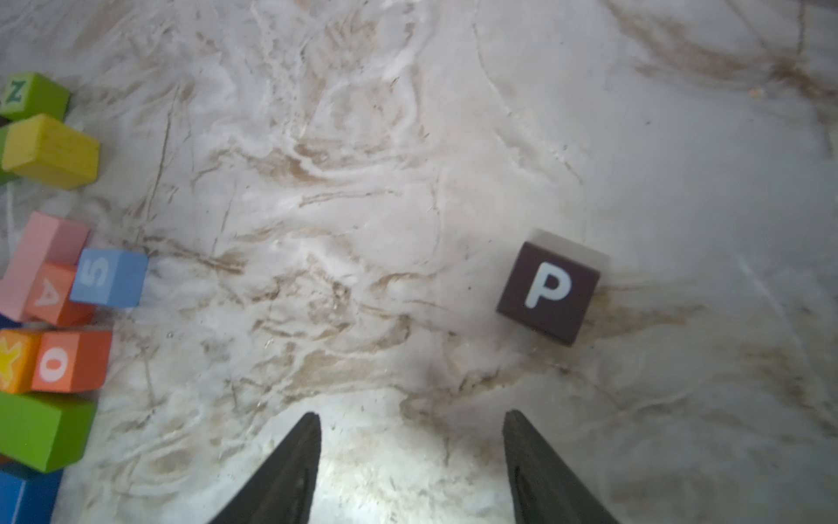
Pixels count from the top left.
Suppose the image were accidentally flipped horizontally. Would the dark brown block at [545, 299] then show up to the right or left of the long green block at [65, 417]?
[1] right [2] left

2

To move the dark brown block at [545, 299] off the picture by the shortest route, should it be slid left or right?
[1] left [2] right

2

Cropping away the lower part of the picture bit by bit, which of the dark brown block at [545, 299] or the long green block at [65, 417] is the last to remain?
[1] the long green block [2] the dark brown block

2

